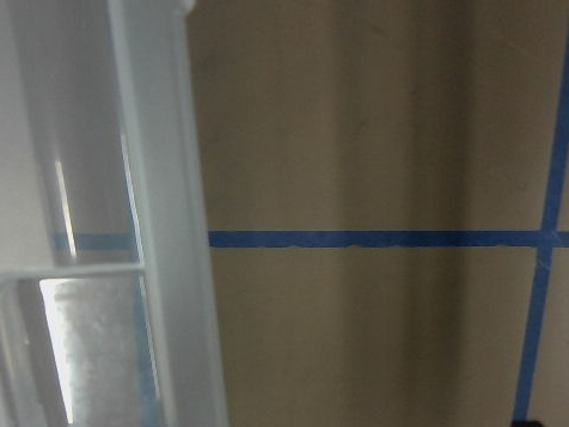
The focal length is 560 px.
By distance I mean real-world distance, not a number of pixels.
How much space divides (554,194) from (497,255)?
47mm

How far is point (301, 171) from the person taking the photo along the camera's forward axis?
12.21 inches

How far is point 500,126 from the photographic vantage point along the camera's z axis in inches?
12.15

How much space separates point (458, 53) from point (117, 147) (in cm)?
18.9

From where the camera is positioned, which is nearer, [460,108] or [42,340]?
[460,108]

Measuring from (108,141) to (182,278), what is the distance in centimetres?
8.6

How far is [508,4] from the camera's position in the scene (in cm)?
29.4

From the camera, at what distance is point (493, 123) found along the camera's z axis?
12.14 inches

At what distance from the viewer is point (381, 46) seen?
0.971 feet

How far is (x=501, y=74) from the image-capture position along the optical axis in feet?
0.99

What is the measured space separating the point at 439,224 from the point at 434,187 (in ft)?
0.07

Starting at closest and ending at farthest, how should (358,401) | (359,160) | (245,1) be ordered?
1. (245,1)
2. (359,160)
3. (358,401)

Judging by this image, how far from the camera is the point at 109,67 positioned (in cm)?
29.3

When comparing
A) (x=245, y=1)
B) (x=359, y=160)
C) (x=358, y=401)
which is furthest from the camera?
(x=358, y=401)

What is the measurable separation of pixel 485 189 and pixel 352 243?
8.2 centimetres

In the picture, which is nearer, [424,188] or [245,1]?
[245,1]

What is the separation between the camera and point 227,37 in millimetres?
292

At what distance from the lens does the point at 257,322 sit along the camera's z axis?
0.33 m

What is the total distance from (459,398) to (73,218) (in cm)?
25.9

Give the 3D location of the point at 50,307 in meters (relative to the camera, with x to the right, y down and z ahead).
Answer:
(-0.135, 0.055, 0.322)

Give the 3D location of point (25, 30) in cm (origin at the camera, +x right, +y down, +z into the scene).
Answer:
(-13.0, -9.2, 28.7)

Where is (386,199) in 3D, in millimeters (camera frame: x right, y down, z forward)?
(58, -8, 316)
